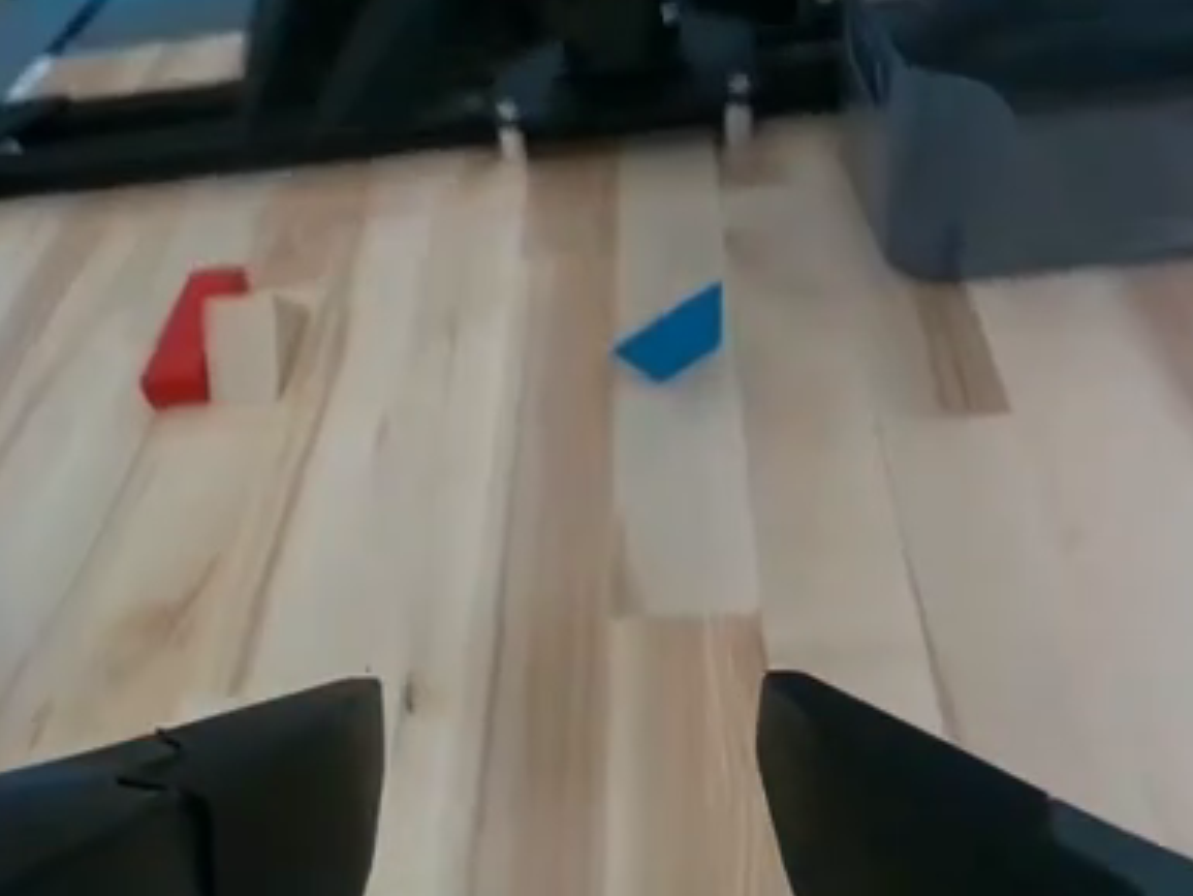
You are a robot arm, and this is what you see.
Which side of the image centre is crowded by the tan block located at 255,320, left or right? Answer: Left
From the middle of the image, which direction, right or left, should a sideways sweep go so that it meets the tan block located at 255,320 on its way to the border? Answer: Left
